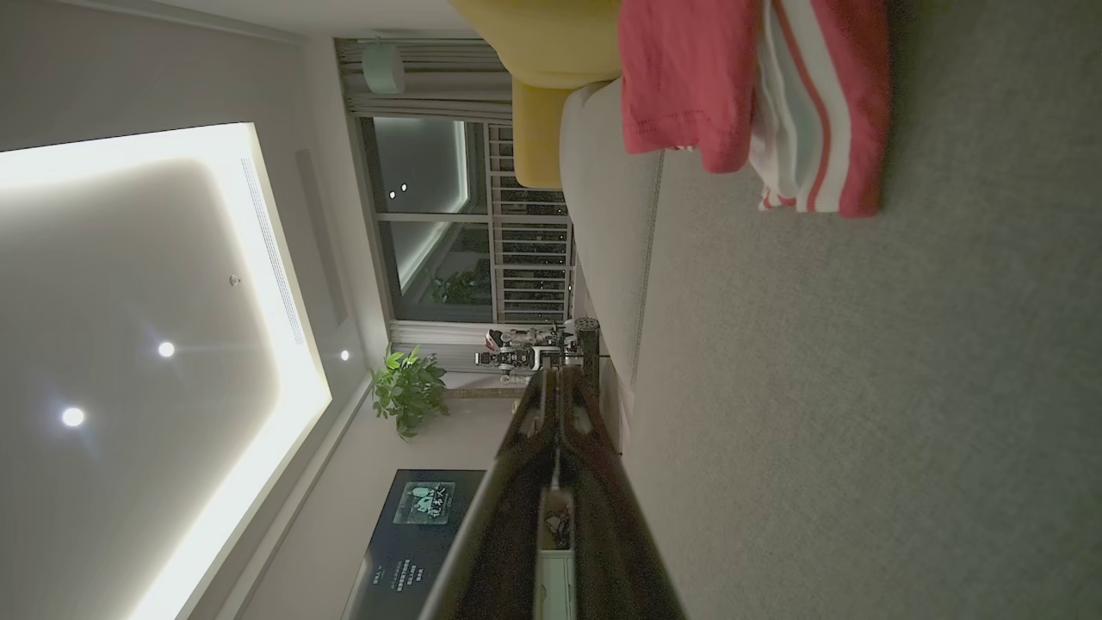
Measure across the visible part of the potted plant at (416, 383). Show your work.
True span ≈ 68.7 cm
Edge pixels: (376, 410), (441, 368)
Span in pixels = √((441 − 376)² + (410 − 368)²) = 77 px
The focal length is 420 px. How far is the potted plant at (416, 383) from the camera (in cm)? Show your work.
Depth = focal length × true span ÷ span in pixels = 420 × 68.7 ÷ 77 = 374.7 cm
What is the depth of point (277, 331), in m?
3.068
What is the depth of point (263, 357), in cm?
291.7
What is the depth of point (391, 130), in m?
3.797
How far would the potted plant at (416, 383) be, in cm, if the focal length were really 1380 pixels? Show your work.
Depth = focal length × true span ÷ span in pixels = 1380 × 68.7 ÷ 77 = 1231.2 cm
